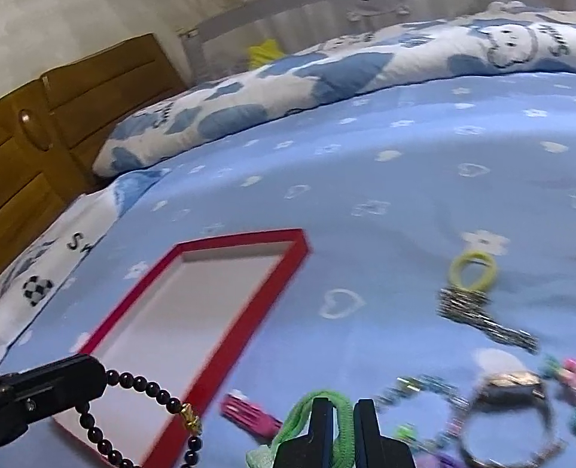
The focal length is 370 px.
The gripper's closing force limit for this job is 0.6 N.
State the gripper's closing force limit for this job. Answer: The gripper's closing force limit is 0.6 N.
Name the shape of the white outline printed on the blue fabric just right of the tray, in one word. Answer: Heart
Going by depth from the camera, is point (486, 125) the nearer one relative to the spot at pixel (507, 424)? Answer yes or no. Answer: No
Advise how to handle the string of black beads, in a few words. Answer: Grip gently, avoid pulling the string.
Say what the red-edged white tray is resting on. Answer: The tray is resting on a blue patterned bed cover.
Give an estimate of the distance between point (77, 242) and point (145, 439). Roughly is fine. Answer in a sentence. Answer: Measured in 3D, the distance from point (77, 242) to point (145, 439) is 26 inches.
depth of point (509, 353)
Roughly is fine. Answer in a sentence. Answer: The distance from the camera to point (509, 353) is 8 inches.
